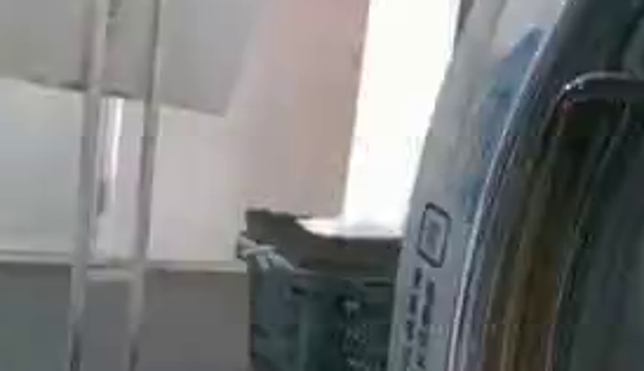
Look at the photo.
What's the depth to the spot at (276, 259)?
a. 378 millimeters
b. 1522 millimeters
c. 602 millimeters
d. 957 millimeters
b
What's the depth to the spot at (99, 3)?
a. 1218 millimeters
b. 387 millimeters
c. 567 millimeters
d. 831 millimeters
a
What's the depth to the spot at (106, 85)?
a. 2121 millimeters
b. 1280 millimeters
b
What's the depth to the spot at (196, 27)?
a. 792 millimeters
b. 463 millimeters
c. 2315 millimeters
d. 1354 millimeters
d
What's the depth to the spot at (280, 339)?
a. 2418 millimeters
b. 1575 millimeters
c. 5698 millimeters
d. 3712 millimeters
b
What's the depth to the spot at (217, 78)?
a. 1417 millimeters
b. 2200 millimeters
a
